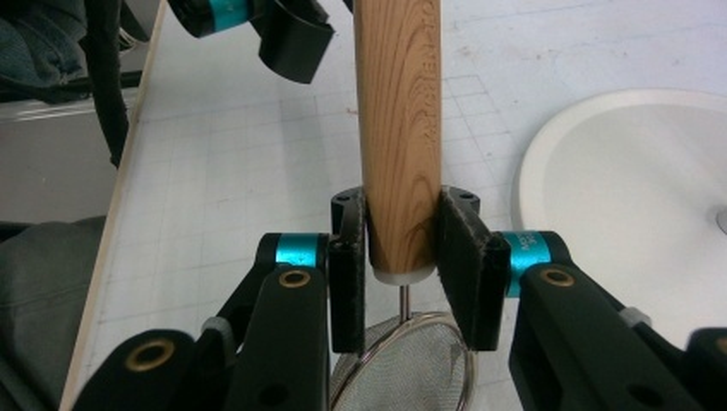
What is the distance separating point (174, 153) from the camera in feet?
0.777

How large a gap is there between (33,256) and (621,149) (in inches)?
15.97

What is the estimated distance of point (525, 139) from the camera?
0.232 meters

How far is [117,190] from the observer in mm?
222

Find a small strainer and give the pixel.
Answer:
(403,363)

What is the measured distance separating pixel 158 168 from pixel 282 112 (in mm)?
86

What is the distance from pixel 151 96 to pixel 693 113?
1.176ft

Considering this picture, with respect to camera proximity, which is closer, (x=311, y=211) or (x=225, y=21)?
(x=225, y=21)

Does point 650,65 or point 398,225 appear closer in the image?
point 398,225

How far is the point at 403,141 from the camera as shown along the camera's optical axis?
0.089m

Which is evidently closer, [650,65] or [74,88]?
[650,65]

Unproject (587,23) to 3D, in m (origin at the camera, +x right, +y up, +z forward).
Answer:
(0.185, 0.151, 0.305)

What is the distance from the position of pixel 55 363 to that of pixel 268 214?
0.196 meters

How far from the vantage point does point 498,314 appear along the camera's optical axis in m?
0.078

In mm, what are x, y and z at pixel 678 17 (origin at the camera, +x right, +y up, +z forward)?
(260, 155, 306)

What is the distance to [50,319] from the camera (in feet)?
0.849

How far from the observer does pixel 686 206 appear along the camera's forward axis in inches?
7.37

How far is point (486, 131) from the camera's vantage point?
0.238 meters
